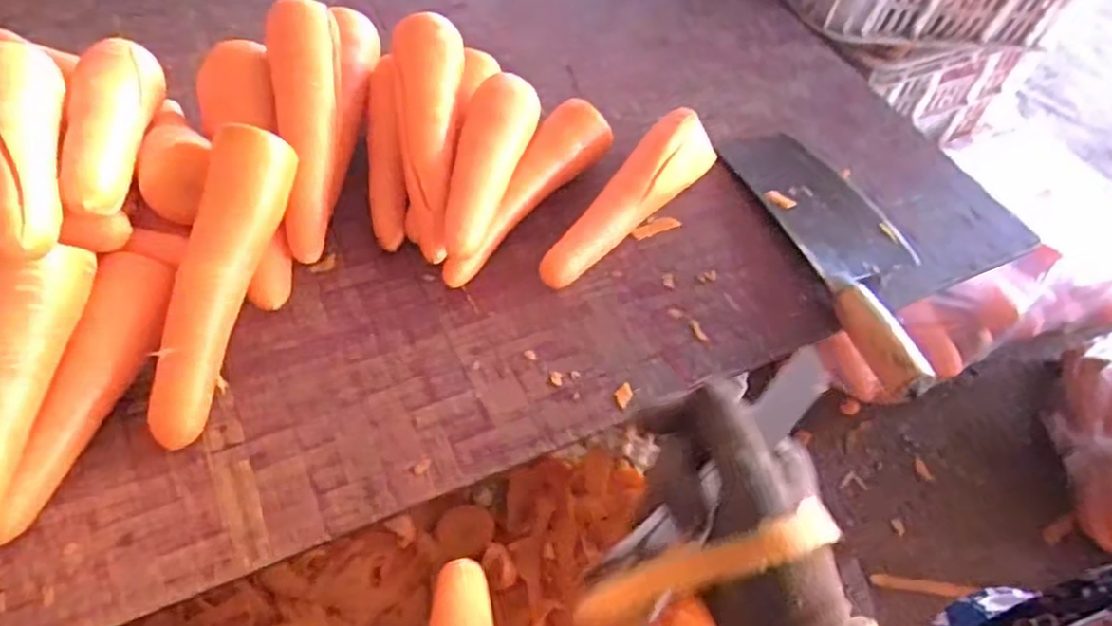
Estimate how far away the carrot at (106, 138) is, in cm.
48.6
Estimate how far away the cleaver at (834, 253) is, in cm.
55.3
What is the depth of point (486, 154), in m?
0.50
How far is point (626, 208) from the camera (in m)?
0.53
